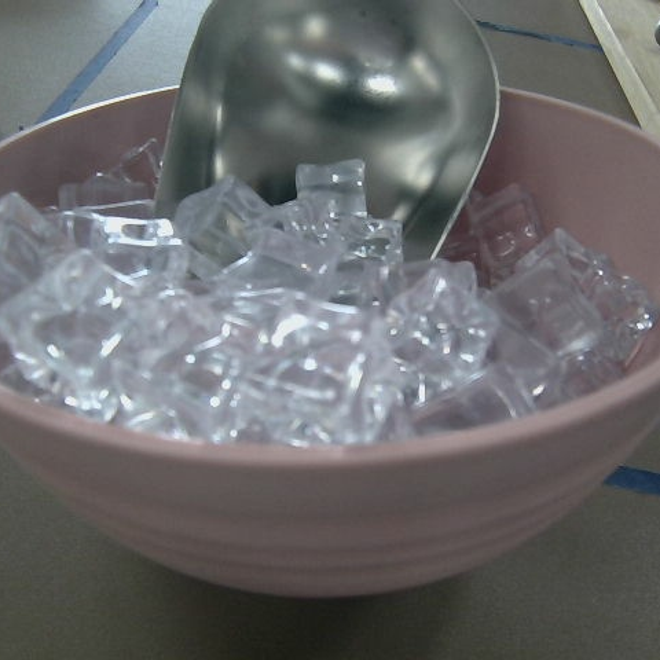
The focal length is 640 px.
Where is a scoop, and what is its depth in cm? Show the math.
Position in the image: (387, 83)
Endpoints: (180, 84), (490, 140)
Size in pixels = √((490 − 180)² + (140 − 84)²) = 315 px
Real size ≈ 9.9 cm
Depth = focal length × real size / size in pixels = 640 × 9.9 / 315 = 20.1 cm
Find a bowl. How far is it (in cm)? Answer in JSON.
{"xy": [326, 521], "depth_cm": 10.3}
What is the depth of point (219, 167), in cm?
20.0
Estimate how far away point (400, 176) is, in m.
0.203
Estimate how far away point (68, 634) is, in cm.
17.9
